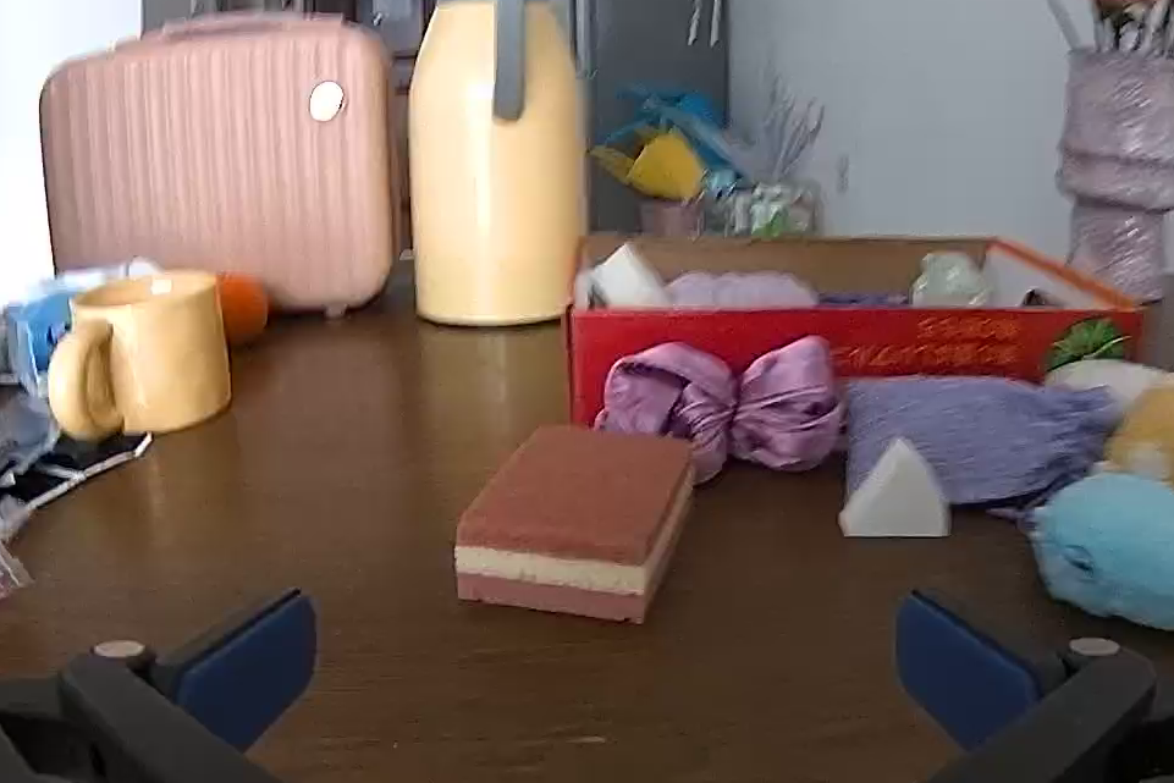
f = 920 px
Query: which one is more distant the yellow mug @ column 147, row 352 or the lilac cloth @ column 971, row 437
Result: The yellow mug
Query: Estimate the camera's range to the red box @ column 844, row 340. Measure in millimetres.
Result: 443 millimeters
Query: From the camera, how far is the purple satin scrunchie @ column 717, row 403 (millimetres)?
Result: 414 millimeters
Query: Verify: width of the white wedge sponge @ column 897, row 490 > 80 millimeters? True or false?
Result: False
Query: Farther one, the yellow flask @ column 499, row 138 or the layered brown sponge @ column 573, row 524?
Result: The yellow flask
